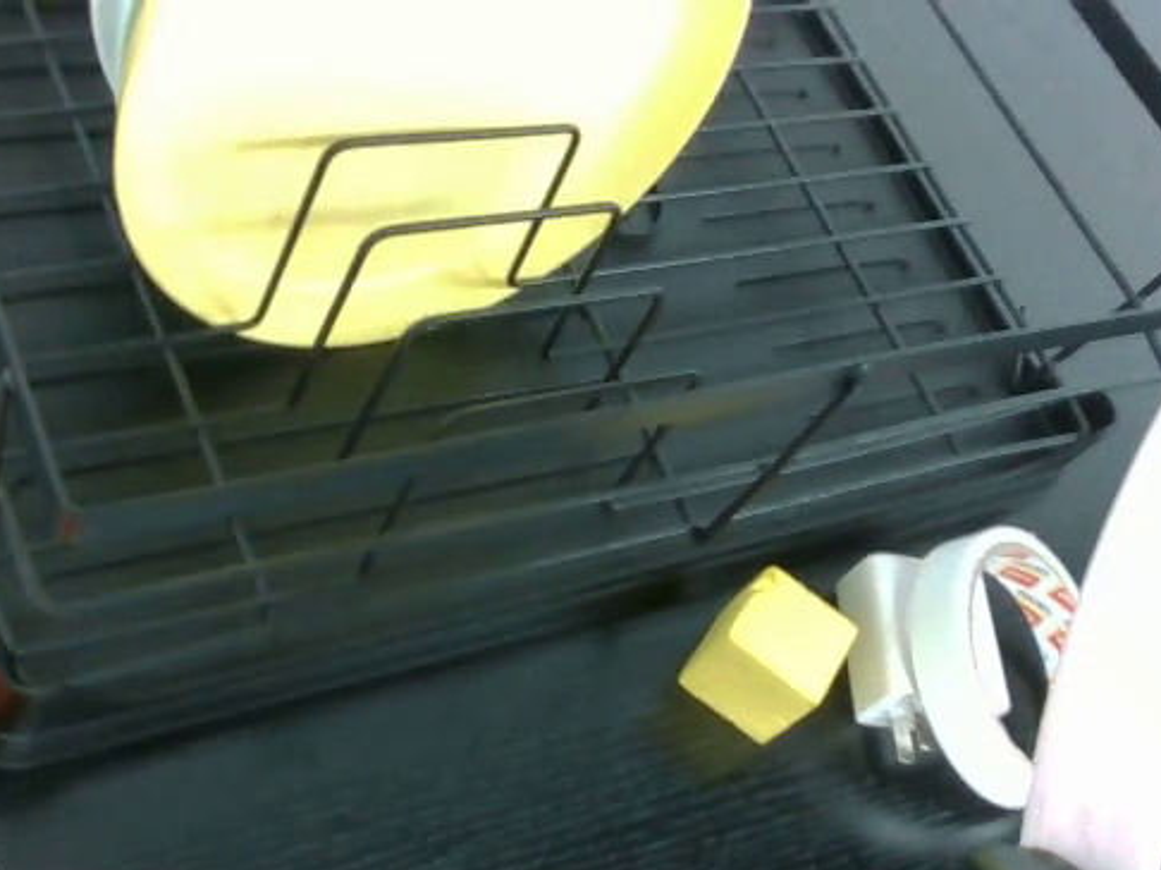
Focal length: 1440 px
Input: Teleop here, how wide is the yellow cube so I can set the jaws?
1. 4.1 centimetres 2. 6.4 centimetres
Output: 1
